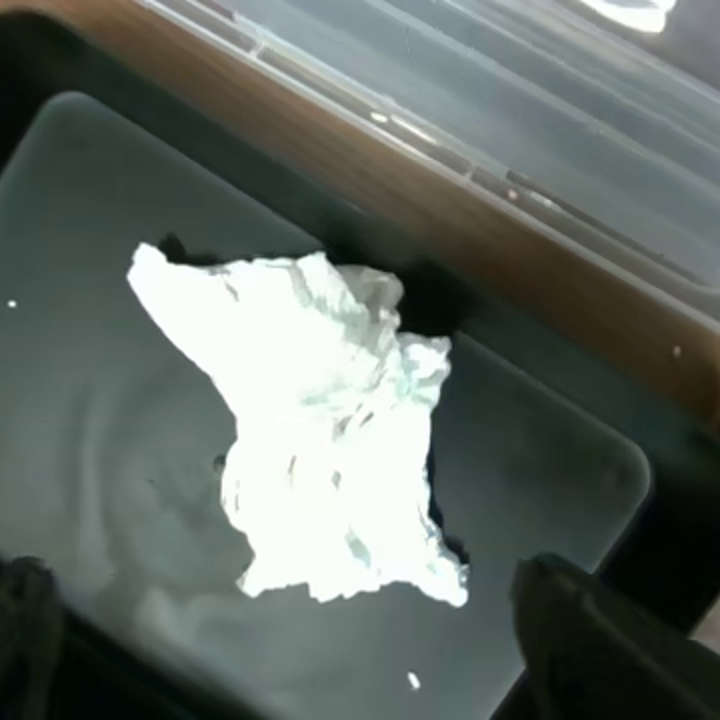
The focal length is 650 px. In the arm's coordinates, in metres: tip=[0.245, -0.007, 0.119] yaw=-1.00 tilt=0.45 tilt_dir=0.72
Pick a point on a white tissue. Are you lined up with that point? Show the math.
White tissue: pixel (283, 323)
Spot straight below the gripper: (304, 456)
Error right in the image ~ -0.007 m
Error up in the image ~ 0.044 m
Image right, in the arm's axes = (cos(yaw), sin(yaw)) = (cos(-1.00), sin(-1.00)) = (0.540, -0.841)
Image up, in the arm's axes = (-sin(yaw), cos(yaw)) = (0.841, 0.540)
Move = error right * image right + error up * image up = -0.007 * (0.540, -0.841) + 0.044 * (0.841, 0.540) = (0.033, 0.030) m
Target = tip + move = (0.245, -0.007) + (0.033, 0.030) = (0.278, 0.023) m
Distance to move = sqrt(0.033**2 + 0.030**2) = 0.045 m
Lined up (within 0.02 m)? 0.045 >= 0.02, so no
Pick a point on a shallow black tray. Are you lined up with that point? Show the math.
Shallow black tray: pixel (17, 61)
Spot straight below the gripper: (304, 456)
Error right in the image ~ -0.095 m
Error up in the image ~ 0.129 m
Image right, in the arm's axes = (cos(yaw), sin(yaw)) = (cos(-1.00), sin(-1.00)) = (0.540, -0.841)
Image up, in the arm's axes = (-sin(yaw), cos(yaw)) = (0.841, 0.540)
Move = error right * image right + error up * image up = -0.095 * (0.540, -0.841) + 0.129 * (0.841, 0.540) = (0.057, 0.150) m
Target = tip + move = (0.245, -0.007) + (0.057, 0.150) = (0.302, 0.143) m
Distance to move = sqrt(0.057**2 + 0.150**2) = 0.160 m
Lined up (within 0.02 m)? 0.160 >= 0.02, so no
